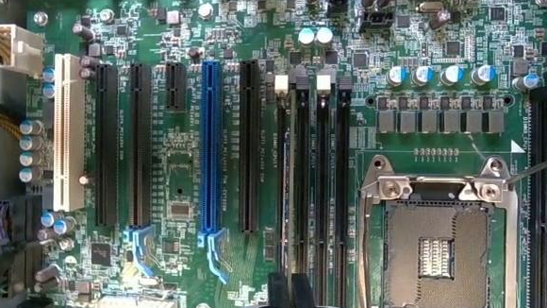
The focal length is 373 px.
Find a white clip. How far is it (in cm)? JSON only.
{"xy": [281, 82], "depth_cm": 18.2}
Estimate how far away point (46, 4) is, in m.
0.218
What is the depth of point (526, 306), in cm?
18.3
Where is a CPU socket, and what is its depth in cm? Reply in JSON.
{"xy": [434, 253], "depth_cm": 18.8}
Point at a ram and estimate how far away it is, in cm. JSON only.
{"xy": [288, 196], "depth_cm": 19.3}
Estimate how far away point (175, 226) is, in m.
0.208
